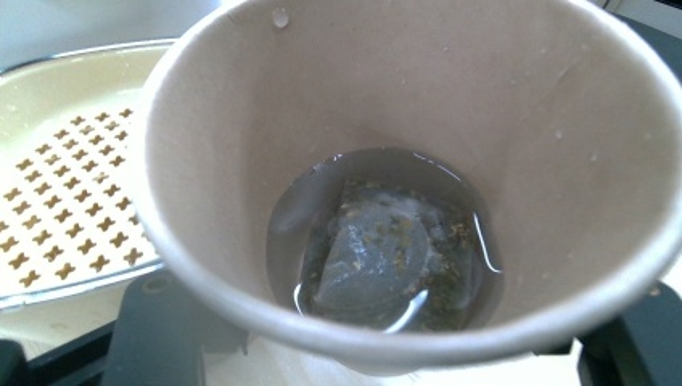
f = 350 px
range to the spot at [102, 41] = 19.6 cm
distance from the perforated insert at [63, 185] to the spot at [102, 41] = 9.0 cm
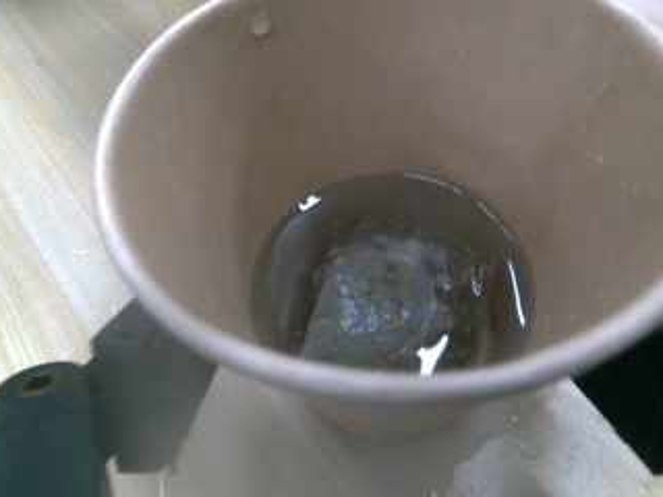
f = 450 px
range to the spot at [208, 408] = 12.1 cm
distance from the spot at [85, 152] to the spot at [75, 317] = 7.5 cm
